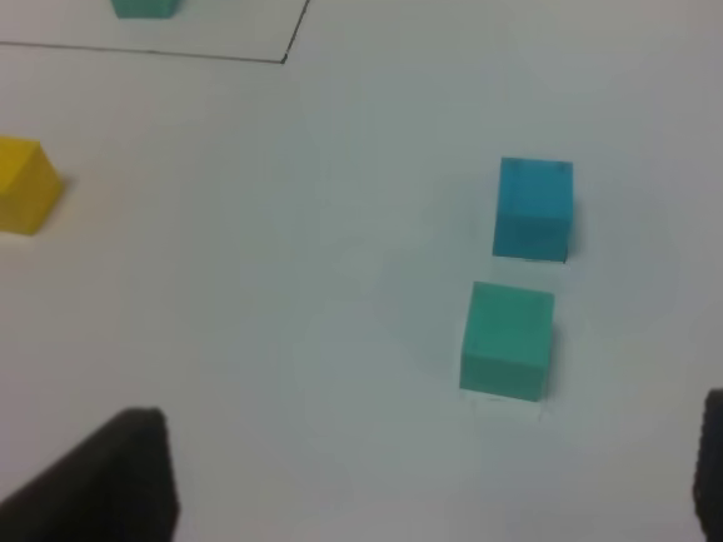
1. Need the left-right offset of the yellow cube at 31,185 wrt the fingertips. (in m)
Close to 0.21 meters to the left.
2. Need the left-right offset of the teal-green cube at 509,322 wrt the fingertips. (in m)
Close to 0.06 meters to the right.
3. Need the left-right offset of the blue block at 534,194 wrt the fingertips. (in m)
Close to 0.08 meters to the right.
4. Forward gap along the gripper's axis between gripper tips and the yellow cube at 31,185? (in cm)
33 centimeters or so.
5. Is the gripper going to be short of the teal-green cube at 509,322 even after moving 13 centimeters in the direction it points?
Yep
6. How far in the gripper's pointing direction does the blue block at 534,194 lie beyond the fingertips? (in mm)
Estimated 286 millimeters.
